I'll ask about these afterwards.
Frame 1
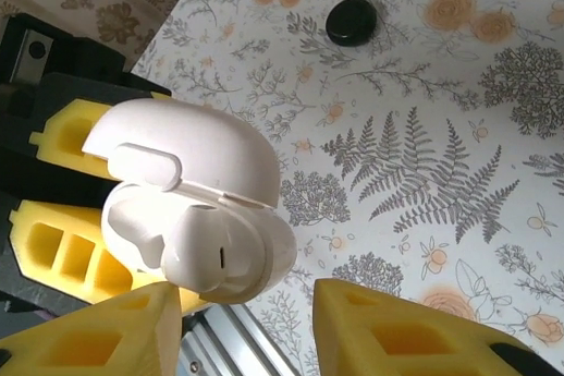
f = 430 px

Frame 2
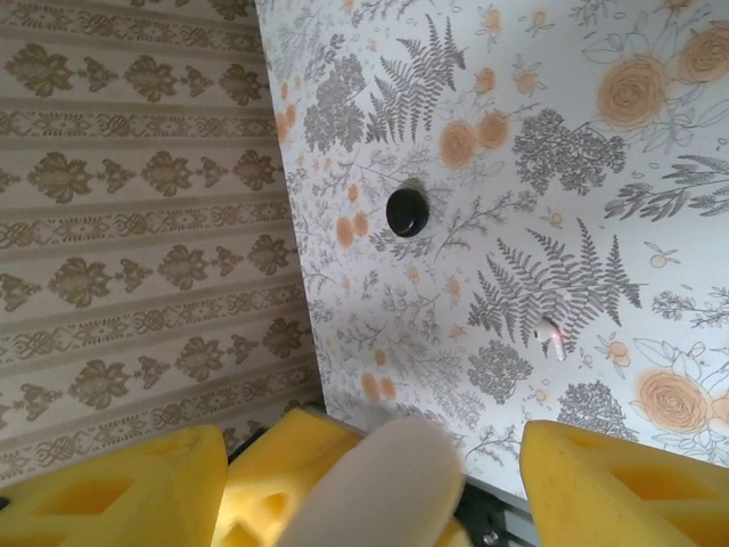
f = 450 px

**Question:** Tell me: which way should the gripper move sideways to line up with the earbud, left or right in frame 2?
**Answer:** right

